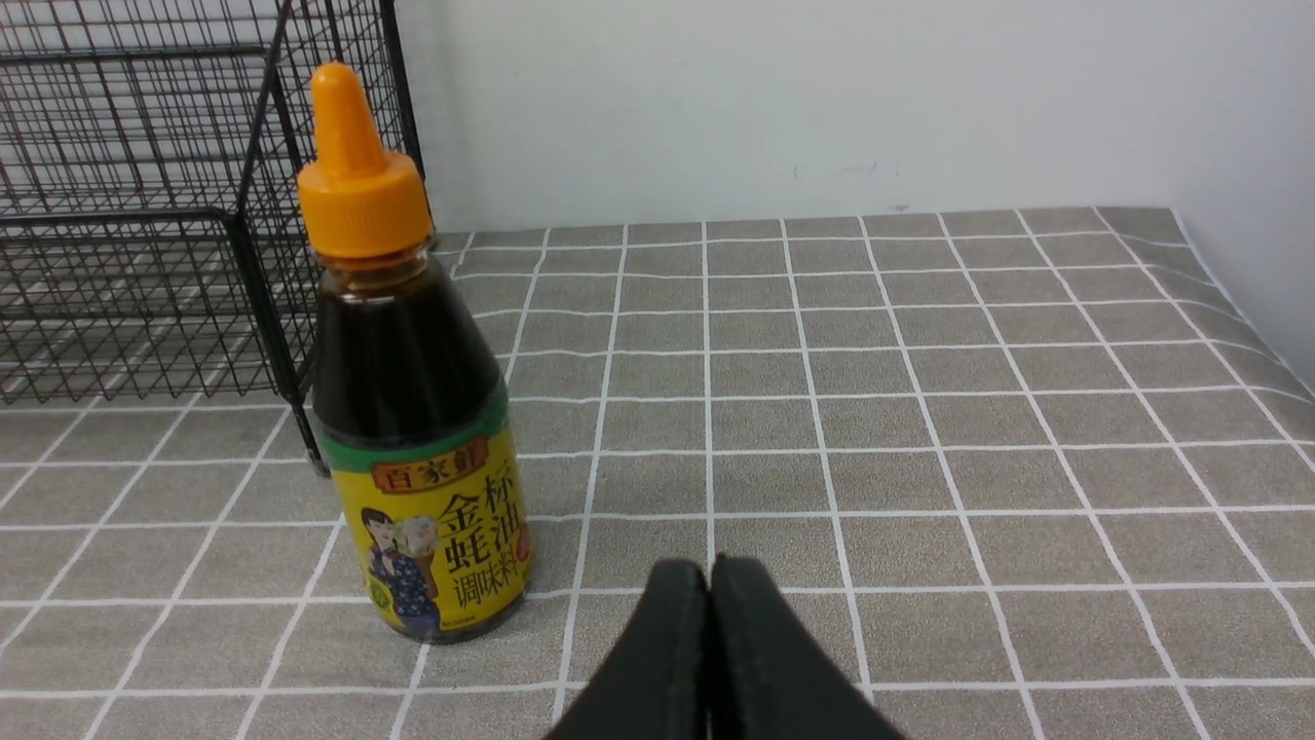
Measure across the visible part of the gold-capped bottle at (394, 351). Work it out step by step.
Physical size ≈ 4.8 cm
Opposite edges: (314, 377), (476, 326)
Size in the image = √((476 - 314)² + (377 - 326)²) = 170 px
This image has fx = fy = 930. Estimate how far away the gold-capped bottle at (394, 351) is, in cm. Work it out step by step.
Distance from the camera = focal length × physical size / size in the image = 930 × 4.8 / 170 = 26.3 cm
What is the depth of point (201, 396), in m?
0.454
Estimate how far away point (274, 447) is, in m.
0.416
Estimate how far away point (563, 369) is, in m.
0.462
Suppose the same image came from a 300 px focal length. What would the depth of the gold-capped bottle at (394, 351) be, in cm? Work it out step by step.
Distance from the camera = focal length × physical size / size in the image = 300 × 4.8 / 170 = 8.5 cm
